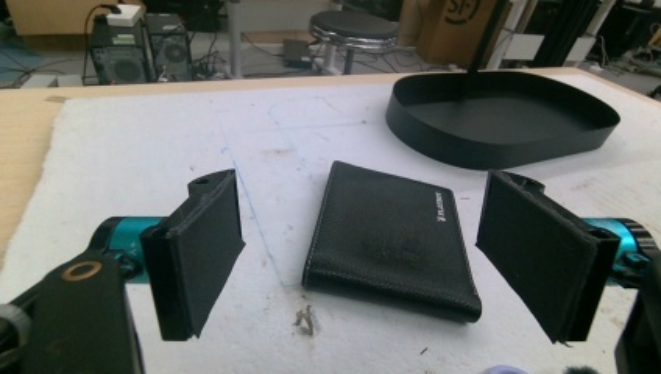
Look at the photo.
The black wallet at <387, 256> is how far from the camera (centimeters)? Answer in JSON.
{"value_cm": 19.6}
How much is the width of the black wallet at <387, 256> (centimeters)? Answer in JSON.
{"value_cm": 9.3}
